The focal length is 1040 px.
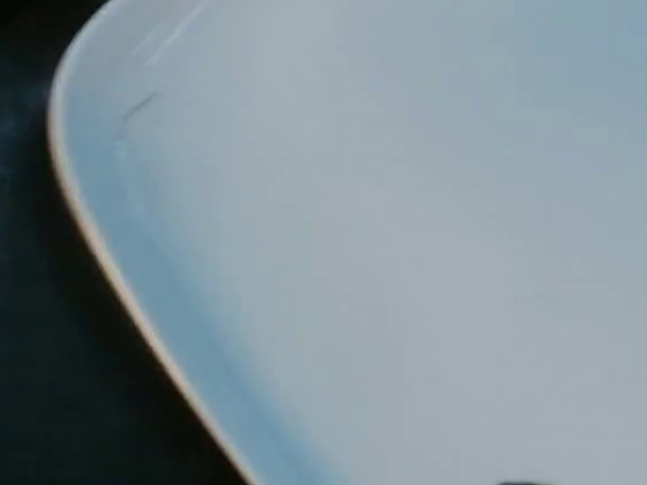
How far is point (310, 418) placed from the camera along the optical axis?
0.845 ft

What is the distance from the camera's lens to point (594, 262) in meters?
0.306

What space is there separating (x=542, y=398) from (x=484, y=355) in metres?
0.021

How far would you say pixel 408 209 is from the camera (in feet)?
0.933

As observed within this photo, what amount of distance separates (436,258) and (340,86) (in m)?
0.053

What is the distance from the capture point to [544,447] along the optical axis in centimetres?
28.5

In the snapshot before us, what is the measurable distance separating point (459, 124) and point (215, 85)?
73 millimetres

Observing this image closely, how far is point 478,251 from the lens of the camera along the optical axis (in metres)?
0.291

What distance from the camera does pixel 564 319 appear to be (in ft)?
0.976

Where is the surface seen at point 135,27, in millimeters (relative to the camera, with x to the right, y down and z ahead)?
(-45, -51, 248)

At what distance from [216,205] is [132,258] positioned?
0.111ft

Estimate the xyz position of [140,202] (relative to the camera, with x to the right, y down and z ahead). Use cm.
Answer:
(-4.3, -1.0, 24.5)

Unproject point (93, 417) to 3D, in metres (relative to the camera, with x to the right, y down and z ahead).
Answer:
(-0.053, 0.041, 0.236)

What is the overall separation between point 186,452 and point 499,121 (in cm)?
13.2

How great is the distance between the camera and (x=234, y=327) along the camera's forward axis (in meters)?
0.253

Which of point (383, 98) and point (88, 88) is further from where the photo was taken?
point (383, 98)

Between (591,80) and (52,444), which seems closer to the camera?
(52,444)

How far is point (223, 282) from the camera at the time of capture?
0.255 meters

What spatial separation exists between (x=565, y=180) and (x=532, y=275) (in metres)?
0.032

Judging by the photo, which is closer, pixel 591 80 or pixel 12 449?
pixel 12 449

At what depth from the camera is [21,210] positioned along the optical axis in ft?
0.791
